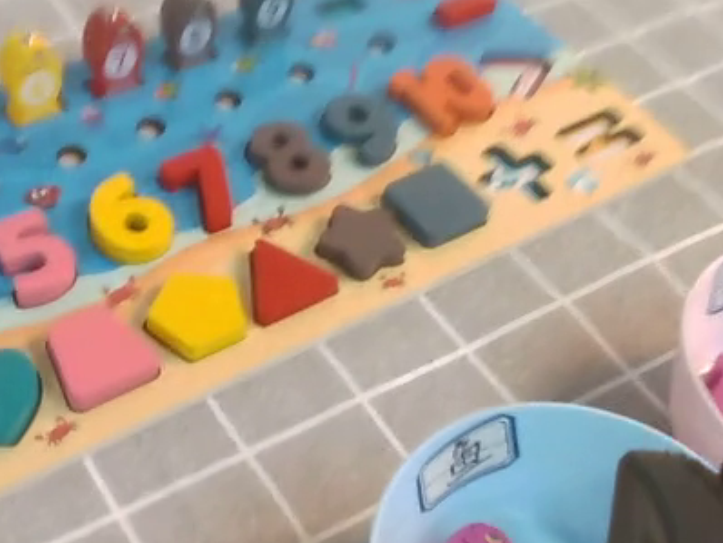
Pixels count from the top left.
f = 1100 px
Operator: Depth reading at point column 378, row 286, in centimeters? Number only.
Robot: 42.8
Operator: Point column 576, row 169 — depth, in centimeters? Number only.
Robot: 49.0
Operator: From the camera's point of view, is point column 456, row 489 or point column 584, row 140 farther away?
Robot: point column 584, row 140
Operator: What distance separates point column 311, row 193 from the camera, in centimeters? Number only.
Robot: 45.6
